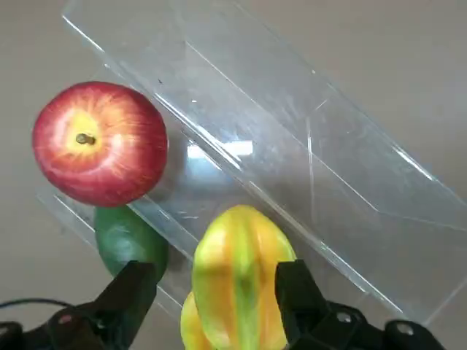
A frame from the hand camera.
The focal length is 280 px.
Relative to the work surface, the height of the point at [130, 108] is 6.1 inches.
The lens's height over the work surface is 12.5 inches.
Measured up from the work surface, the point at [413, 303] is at 5.9 inches.
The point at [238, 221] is 5.3 inches above the work surface.
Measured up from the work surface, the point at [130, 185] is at 6.0 inches.
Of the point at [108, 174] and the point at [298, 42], the point at [108, 174] is higher.
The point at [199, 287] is 5.5 inches above the work surface.
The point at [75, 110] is 6.3 inches above the work surface.
